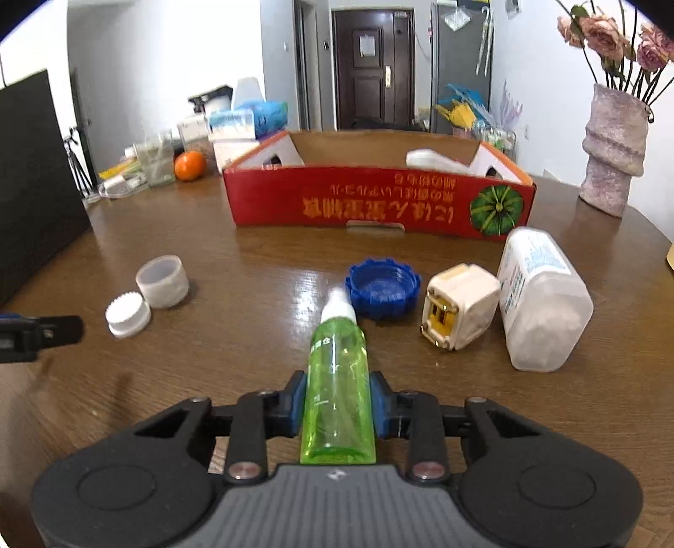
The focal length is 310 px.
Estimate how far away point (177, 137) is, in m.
0.548
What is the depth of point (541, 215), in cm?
36.7
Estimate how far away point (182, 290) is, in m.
0.244
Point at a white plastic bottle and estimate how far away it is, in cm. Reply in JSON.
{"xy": [544, 299], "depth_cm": 15.1}
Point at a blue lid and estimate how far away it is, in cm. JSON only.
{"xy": [382, 289], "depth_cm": 22.8}
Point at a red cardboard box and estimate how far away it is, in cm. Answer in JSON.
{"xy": [379, 207], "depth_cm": 30.3}
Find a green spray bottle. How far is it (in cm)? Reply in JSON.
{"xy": [339, 380], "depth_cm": 12.7}
